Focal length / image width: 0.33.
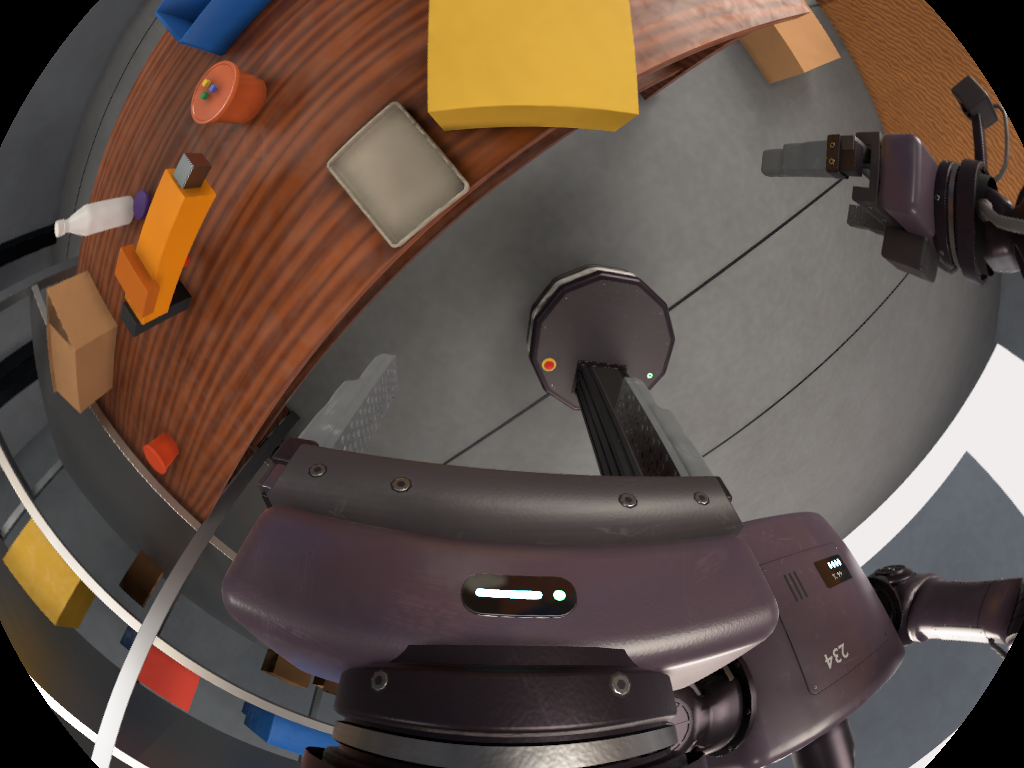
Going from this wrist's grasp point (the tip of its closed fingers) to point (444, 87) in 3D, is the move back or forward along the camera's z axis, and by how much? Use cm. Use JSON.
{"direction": "forward", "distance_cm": 10.8}

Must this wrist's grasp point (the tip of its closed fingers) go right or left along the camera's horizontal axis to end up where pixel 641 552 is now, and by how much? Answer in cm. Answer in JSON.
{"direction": "right", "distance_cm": 2.6}

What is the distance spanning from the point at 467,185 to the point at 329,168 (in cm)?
21.1

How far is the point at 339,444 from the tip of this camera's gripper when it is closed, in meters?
0.087

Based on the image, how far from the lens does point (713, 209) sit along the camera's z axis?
42.85 inches

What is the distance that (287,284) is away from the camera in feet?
1.549

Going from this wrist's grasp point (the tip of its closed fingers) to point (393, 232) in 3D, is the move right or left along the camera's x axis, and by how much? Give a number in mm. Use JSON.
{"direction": "left", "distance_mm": 170}

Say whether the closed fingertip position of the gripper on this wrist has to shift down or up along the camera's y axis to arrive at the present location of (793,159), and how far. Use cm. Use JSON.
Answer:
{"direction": "up", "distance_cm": 14.5}

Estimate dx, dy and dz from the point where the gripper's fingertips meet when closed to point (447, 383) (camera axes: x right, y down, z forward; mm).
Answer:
(-281, -2, 1305)

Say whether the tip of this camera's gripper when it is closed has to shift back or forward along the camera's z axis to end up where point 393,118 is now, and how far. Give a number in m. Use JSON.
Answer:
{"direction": "forward", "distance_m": 0.192}

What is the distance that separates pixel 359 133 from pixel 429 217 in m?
0.173

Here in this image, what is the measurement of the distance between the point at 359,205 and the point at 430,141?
5.29 inches

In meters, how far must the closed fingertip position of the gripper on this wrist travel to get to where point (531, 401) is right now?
1.353

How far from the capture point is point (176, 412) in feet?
1.984

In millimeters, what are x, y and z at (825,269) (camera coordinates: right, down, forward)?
(1617, -591, 1152)

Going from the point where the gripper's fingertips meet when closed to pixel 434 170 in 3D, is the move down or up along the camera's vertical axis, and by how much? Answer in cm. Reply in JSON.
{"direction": "up", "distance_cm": 29.5}

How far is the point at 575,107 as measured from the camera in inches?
11.23

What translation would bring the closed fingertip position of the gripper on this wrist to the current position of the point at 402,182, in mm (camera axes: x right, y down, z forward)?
(-153, -284, 240)

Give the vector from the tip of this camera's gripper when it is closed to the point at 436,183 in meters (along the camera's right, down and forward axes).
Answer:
(-0.104, -0.278, 0.244)

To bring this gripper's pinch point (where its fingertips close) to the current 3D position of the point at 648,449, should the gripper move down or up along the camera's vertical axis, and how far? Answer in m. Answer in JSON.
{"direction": "down", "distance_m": 0.026}
